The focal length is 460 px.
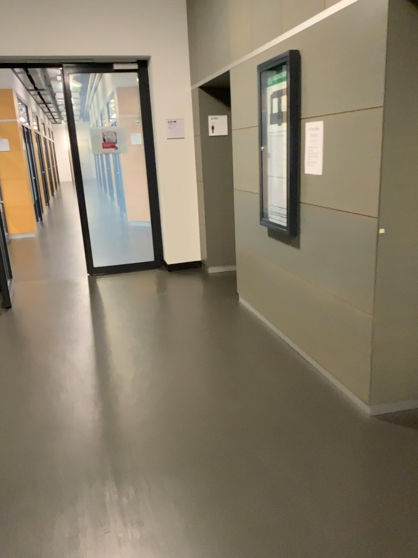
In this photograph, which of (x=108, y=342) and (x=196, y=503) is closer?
(x=196, y=503)

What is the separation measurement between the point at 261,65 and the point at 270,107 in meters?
0.31

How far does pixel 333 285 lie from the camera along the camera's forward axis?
107 inches

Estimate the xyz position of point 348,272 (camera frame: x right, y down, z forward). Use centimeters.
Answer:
(78, 0, 255)

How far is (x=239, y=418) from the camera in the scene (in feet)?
8.35

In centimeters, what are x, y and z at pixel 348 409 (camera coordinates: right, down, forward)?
(78, 76, 256)

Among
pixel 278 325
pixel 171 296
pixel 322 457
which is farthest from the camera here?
pixel 171 296

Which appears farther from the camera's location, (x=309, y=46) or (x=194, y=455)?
(x=309, y=46)

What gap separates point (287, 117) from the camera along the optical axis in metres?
2.92

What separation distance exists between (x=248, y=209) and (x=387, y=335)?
190cm

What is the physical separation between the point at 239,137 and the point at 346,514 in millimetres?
2931

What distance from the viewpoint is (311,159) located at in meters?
2.77

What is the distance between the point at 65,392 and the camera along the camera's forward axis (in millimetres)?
2926

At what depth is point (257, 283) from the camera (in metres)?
3.94

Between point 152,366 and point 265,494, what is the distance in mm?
1429

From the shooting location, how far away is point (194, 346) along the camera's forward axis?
352cm

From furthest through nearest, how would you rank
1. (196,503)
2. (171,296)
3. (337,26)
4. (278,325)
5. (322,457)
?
1. (171,296)
2. (278,325)
3. (337,26)
4. (322,457)
5. (196,503)

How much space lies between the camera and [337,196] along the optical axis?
256 centimetres

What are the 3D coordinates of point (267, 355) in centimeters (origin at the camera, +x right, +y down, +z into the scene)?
(43, 59, 331)

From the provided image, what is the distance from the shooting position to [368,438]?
2.32m

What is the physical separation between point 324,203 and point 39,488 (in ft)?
6.90

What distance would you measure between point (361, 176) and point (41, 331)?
9.65 feet

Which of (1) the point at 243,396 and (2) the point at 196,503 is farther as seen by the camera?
(1) the point at 243,396
